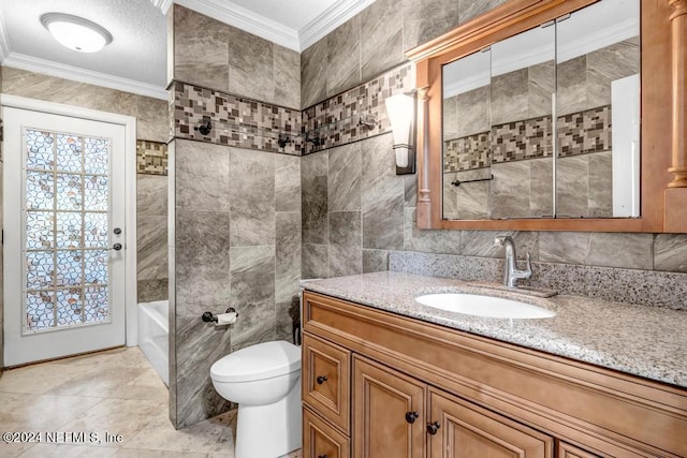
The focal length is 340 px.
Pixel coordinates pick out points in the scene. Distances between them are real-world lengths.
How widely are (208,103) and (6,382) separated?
8.37 feet

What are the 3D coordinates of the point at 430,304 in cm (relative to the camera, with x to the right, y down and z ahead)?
(34, 29, 133)

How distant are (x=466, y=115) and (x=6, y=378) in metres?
3.66

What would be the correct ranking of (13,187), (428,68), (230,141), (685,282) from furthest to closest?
(13,187), (230,141), (428,68), (685,282)

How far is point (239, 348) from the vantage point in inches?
87.0

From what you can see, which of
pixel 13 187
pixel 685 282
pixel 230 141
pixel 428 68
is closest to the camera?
pixel 685 282

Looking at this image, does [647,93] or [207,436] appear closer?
[647,93]

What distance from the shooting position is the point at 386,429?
1.10 meters

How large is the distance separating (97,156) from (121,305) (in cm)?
139

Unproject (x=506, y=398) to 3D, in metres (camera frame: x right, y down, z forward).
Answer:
(0.39, 0.41, 0.81)

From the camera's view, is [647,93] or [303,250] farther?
[303,250]

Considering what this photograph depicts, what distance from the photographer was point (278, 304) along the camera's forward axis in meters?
2.38

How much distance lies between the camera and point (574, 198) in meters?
1.20

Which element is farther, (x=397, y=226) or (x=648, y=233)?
(x=397, y=226)

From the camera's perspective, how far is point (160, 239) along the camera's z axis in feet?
10.9

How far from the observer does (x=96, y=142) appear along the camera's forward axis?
10.0 feet

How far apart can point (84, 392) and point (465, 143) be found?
2.92m

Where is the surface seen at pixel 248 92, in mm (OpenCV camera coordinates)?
(-621, -891, 2215)

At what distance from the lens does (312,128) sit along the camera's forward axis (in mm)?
2379

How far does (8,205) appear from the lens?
270cm

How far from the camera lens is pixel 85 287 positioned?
9.91ft

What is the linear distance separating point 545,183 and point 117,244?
3.42 meters

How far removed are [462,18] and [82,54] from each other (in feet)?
9.46
